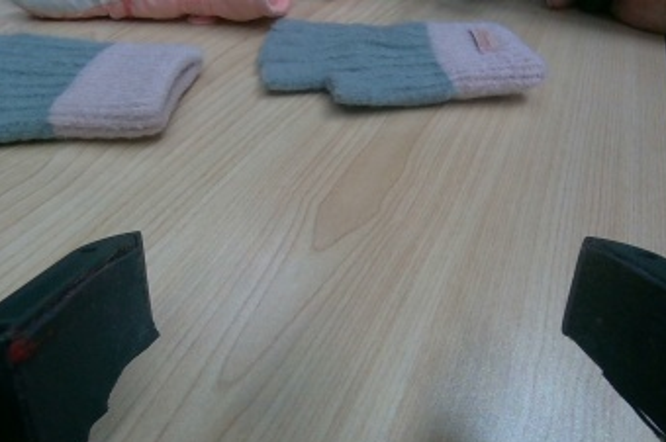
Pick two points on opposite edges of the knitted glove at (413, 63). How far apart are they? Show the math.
Actual size ~ 16.0 cm
Edges: (259, 61), (543, 66)
Apparent size = sqrt((543 - 259)**2 + (66 - 61)**2) = 284 px
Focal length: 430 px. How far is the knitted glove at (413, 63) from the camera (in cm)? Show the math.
Distance from the camera = focal length * actual size / apparent size = 430 * 16.0 / 284 = 24.2 cm
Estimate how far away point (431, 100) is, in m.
0.23
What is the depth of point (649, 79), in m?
0.27
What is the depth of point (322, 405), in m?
0.12
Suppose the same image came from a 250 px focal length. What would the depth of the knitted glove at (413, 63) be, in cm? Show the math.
Distance from the camera = focal length * actual size / apparent size = 250 * 16.0 / 284 = 14.1 cm
